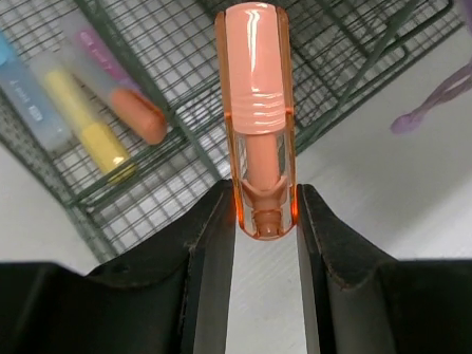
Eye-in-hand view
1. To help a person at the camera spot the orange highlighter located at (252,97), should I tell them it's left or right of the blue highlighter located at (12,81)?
right
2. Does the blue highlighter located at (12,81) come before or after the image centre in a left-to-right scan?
before
